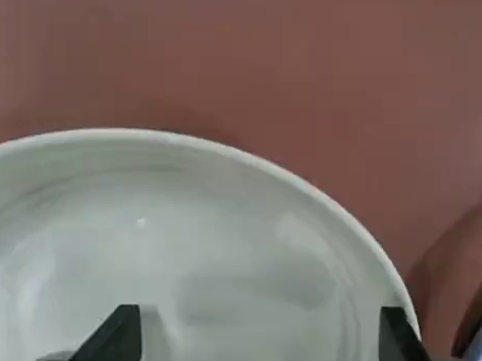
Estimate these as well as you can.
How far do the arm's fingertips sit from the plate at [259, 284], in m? ~0.012 metres
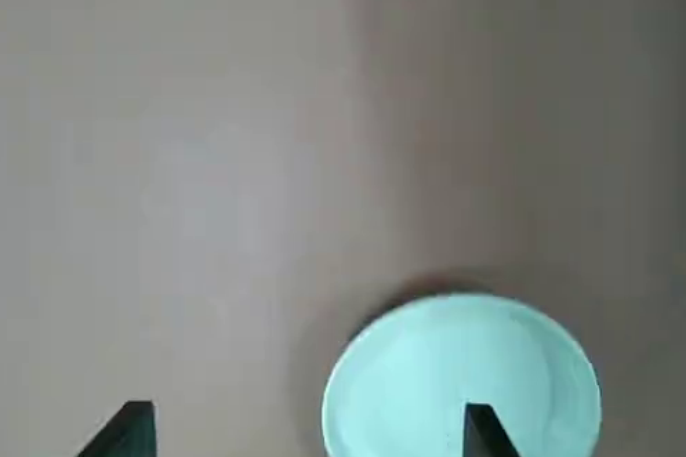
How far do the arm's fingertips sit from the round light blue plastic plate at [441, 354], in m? ~0.241 metres
